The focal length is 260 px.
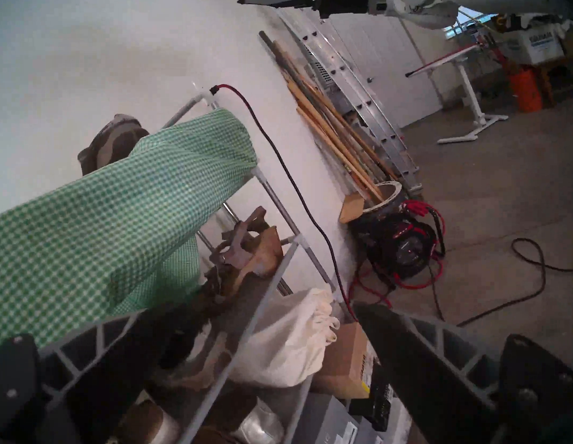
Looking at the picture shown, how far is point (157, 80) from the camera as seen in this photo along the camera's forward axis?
77.7 cm

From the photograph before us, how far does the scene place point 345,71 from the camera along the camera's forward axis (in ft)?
5.801

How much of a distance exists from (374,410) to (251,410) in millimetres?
362

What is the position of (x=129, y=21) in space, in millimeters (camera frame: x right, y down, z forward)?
(-524, -693, 745)

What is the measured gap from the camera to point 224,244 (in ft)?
1.693

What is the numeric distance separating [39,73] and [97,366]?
0.786 metres

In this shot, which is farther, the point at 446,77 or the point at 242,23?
the point at 446,77

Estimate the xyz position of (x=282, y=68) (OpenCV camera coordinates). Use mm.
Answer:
(-17, -1000, 1650)

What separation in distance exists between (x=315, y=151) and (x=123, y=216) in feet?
4.955

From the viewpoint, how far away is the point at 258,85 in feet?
4.328

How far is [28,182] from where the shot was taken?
1.358 feet

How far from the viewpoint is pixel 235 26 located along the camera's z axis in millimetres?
1345

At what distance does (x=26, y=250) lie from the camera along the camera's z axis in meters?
0.154

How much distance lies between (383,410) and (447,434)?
693 mm

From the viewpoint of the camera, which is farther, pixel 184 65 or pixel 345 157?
pixel 345 157

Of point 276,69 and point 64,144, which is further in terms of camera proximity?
point 276,69

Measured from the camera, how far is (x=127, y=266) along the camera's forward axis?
0.678 ft

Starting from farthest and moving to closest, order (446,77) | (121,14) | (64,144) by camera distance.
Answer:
1. (446,77)
2. (121,14)
3. (64,144)

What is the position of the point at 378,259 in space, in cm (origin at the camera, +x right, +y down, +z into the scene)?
(46.4, 18.3, 129.5)

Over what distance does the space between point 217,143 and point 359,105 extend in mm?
1735

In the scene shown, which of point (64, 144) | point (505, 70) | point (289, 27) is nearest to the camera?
point (64, 144)

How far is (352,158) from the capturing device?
1663mm

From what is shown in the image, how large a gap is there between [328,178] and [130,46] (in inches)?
48.83
